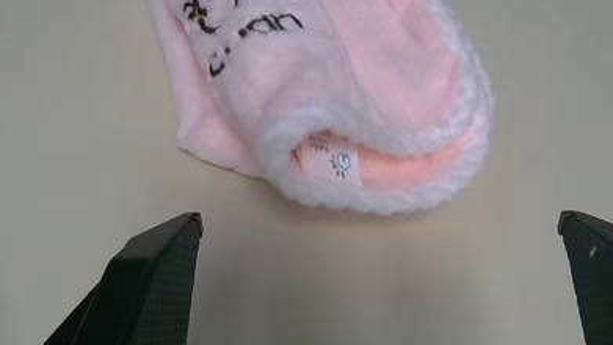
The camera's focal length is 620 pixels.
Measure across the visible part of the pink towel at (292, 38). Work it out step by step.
True span ≈ 12.2 cm
Edges: (168, 64), (447, 7)
Span in pixels = √((447 - 168)² + (64 - 7)²) = 285 px
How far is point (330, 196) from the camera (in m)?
0.226
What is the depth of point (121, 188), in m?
0.228
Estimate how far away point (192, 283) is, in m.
0.123
